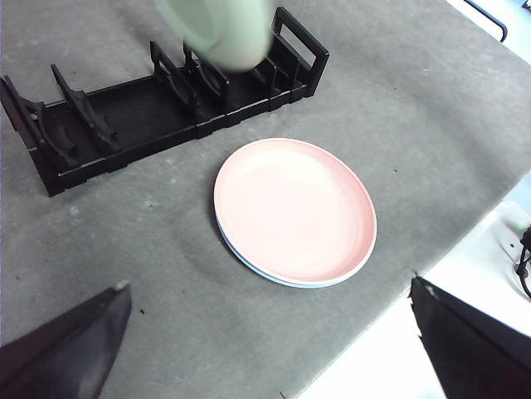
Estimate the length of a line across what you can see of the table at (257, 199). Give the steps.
Real size ≈ 65.3 cm
Endpoints: (6, 199), (499, 199)
Apparent size = 499 − 6 = 493 px
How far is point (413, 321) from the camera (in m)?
0.437
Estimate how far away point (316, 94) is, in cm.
61.7
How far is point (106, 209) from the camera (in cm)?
42.6
